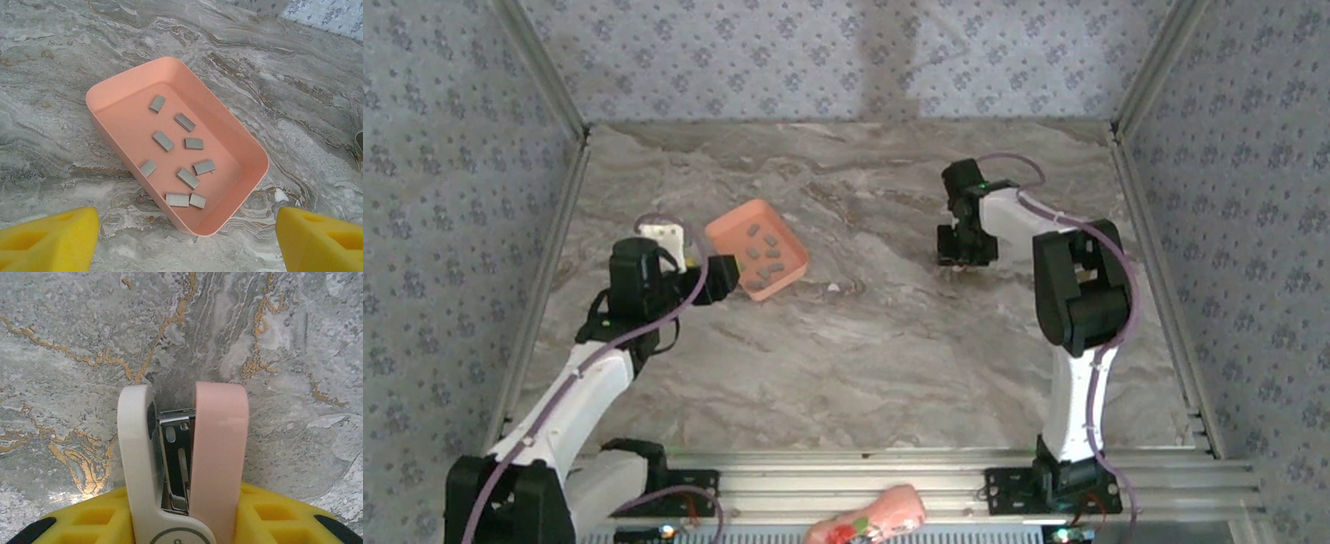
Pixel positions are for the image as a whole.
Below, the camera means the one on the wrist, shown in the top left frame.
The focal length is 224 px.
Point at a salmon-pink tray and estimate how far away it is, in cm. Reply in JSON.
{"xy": [124, 113], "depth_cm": 26.3}
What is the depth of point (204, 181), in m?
0.258
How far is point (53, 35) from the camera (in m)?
0.283
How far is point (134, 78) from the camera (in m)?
0.257
